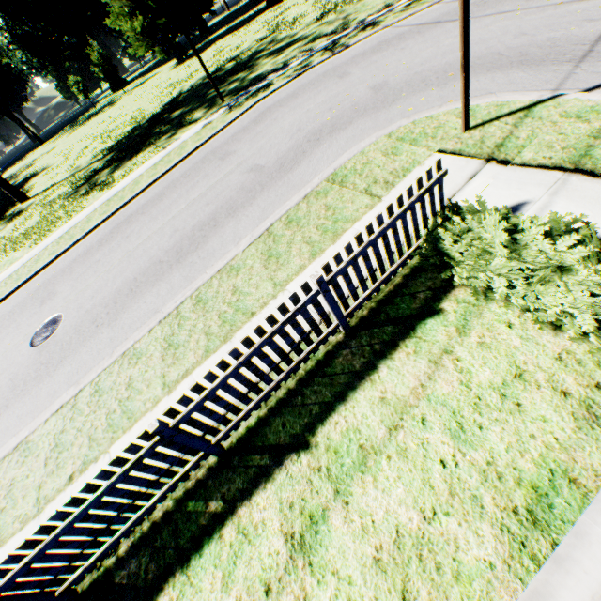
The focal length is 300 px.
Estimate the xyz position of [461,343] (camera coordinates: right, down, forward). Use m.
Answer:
(2.03, 0.54, 3.79)

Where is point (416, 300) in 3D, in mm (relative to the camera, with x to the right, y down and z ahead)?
(1707, -7, 4422)

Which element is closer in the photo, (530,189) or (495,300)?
(495,300)

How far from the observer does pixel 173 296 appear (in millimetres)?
7176

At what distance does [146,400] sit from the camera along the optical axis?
5316mm

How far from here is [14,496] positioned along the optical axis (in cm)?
524

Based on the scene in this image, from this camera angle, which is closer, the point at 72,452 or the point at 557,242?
the point at 557,242

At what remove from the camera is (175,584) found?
3.50m

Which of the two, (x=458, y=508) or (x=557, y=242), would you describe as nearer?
(x=458, y=508)

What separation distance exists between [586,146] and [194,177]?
11104mm

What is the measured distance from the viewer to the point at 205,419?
180 inches

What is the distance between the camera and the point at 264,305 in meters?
5.52

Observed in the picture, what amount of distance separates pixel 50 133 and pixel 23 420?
8662 centimetres

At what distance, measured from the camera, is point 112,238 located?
1120 cm

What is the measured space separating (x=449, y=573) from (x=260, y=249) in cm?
577

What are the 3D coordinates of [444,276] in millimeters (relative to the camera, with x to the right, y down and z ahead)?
(2012, -334, 4195)

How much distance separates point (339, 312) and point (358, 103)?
26.7ft

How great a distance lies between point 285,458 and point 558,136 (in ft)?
21.9

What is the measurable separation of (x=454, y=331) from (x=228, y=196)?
25.0 feet

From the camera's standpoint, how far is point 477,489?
9.56 ft

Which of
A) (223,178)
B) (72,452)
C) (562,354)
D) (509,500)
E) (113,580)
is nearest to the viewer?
(509,500)

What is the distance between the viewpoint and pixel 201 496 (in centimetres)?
399

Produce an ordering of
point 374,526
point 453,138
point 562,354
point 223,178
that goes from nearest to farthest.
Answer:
1. point 374,526
2. point 562,354
3. point 453,138
4. point 223,178
